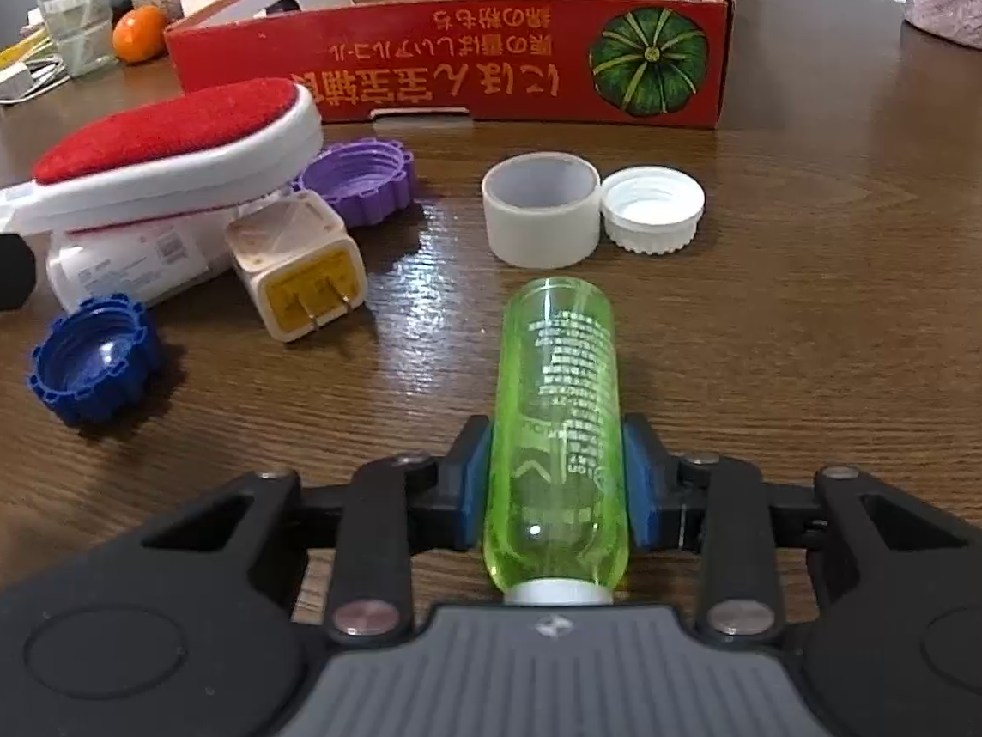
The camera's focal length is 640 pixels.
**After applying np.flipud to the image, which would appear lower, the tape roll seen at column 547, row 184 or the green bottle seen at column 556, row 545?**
the tape roll

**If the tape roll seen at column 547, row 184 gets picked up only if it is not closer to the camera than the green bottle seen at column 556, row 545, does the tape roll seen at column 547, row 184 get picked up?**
yes

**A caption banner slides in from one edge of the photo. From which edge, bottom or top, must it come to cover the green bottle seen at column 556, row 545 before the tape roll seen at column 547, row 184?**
bottom

